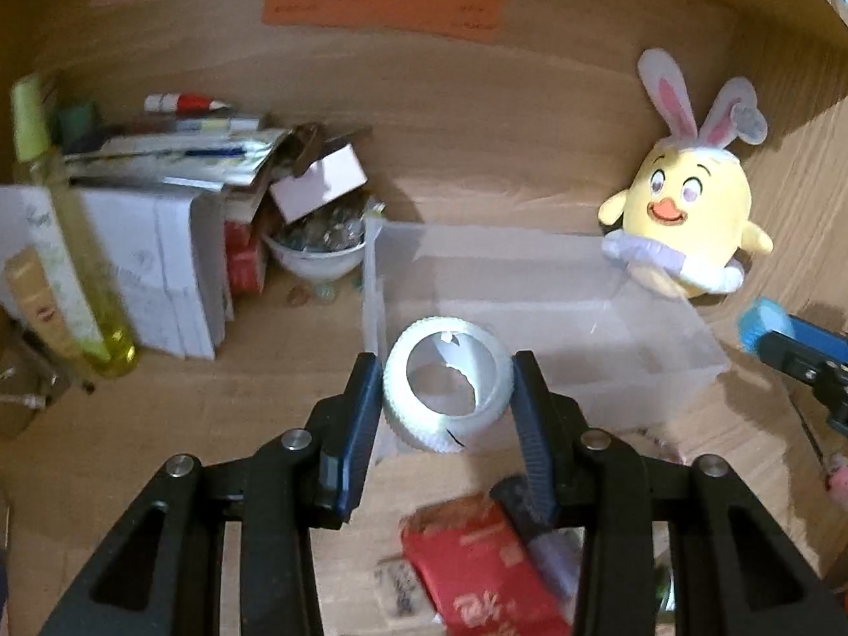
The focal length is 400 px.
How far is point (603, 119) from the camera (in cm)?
40.6
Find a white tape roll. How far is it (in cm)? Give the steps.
Pixel: (467, 348)
Opposite edges: (386, 361), (505, 408)
Span in the image = √((505 − 386)² + (408 − 361)²) = 128 px
Physical span ≈ 3.7 cm
Depth = focal length × physical span ÷ span in the image = 400 × 3.7 ÷ 128 = 11.6 cm
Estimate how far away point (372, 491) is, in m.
0.209
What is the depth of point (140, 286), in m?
0.211
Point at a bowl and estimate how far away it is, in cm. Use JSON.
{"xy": [318, 268], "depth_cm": 31.1}
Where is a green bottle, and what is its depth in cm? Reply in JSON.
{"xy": [111, 354], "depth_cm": 20.8}
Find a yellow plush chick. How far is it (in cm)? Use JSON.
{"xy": [684, 206], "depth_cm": 35.3}
